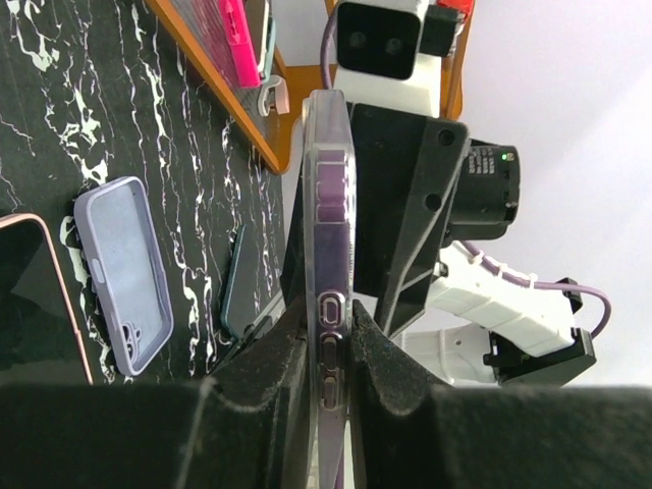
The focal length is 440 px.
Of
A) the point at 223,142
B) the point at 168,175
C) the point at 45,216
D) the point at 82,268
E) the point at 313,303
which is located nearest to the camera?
the point at 313,303

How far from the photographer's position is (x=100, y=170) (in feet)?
1.086

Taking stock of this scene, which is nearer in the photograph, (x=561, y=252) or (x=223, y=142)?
(x=223, y=142)

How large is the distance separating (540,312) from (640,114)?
0.495m

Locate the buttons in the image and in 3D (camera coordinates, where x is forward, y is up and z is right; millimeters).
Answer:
(328, 315), at (101, -16, 1)

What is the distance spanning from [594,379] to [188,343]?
78.2 cm

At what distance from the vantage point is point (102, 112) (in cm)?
33.2

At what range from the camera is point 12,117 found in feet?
0.841

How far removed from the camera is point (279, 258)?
80.8 centimetres

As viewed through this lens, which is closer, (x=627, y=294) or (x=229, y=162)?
(x=229, y=162)

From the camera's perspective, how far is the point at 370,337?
0.100 metres

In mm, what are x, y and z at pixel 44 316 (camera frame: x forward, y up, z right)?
(267, -43, -170)

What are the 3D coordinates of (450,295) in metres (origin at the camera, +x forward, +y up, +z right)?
(0.394, -0.046, 0.113)

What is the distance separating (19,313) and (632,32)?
2.817 ft

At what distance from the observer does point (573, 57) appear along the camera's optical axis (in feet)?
2.297

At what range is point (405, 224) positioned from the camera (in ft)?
0.637

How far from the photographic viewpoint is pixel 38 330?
10.33 inches

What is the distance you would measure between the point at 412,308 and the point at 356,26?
14.3 centimetres
